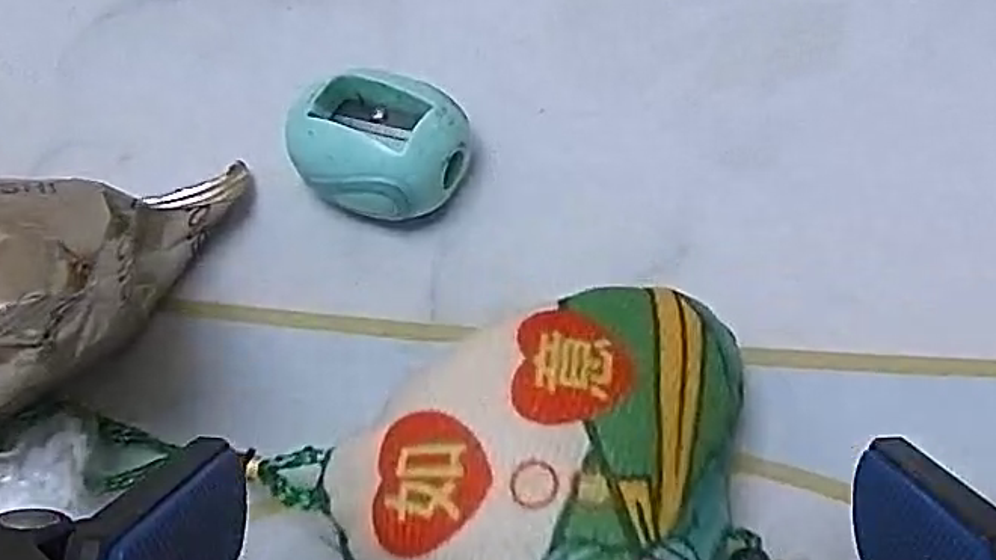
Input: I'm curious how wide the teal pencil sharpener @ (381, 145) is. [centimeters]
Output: about 3.9 centimeters
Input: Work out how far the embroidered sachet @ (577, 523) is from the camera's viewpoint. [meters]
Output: about 0.154 meters
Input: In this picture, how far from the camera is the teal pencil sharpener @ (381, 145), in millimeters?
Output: about 220 millimeters
